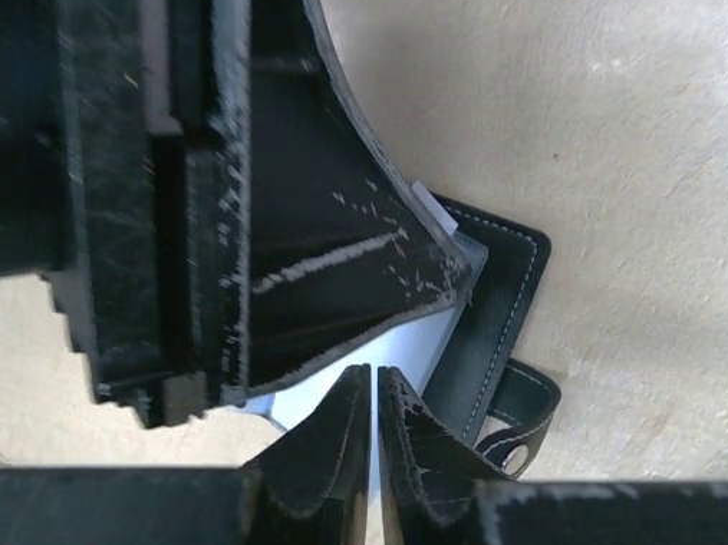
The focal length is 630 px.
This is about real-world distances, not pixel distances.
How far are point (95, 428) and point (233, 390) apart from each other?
0.664ft

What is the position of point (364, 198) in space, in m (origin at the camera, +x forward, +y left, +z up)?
(0.139, 0.000, 0.016)

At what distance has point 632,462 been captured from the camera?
0.615 feet

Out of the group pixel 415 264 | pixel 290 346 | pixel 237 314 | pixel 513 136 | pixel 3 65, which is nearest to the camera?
pixel 3 65

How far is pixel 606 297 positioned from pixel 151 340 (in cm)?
13.1

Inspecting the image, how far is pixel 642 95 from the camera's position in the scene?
0.536 ft

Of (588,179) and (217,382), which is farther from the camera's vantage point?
(588,179)

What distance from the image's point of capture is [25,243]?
98 mm

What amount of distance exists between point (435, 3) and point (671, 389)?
13.1 cm

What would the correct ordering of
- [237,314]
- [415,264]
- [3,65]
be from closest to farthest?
[3,65]
[237,314]
[415,264]

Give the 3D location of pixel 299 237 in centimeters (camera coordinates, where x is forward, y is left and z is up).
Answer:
(13.2, 1.4, 0.7)

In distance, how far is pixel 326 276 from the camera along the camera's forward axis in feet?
0.45

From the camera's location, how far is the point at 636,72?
0.16 metres

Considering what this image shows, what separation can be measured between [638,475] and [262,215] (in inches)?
5.60

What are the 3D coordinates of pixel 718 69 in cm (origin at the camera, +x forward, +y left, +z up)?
(15.5, -9.0, 5.2)

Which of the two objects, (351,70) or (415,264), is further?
(351,70)

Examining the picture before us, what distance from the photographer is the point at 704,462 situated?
0.18 metres

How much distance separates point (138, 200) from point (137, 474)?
2.60 inches

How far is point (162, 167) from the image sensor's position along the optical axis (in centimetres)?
10.1

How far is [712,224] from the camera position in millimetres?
163

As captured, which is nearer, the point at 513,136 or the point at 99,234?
the point at 99,234

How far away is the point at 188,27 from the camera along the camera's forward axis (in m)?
0.09

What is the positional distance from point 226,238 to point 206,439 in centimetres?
17.6
